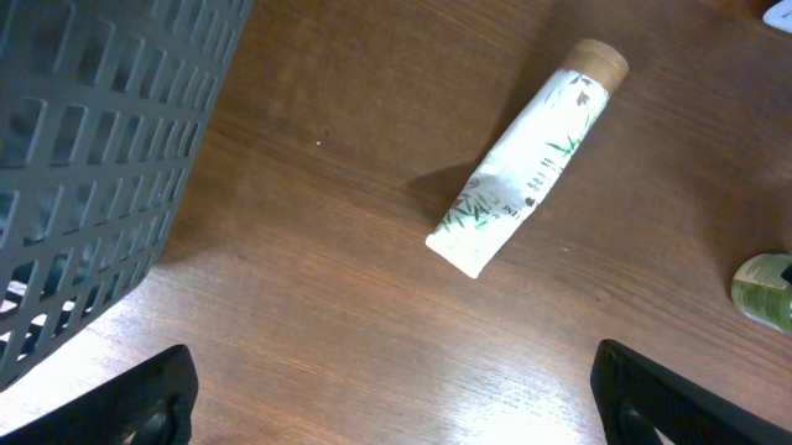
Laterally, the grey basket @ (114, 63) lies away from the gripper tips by 5.0 inches left.
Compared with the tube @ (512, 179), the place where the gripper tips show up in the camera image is lower.
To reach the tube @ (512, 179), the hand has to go right.
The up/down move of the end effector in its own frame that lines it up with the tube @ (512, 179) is 1.7 inches down.
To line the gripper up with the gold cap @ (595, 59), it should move 6.0 inches right and 2.0 inches up.
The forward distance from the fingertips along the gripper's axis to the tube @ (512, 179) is 9.7 inches.
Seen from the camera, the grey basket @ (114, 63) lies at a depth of 7.0 inches.
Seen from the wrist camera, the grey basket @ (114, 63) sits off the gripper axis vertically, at 2.3 inches up.
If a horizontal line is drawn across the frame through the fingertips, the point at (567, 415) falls below it.
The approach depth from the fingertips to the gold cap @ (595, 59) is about 10.1 inches.
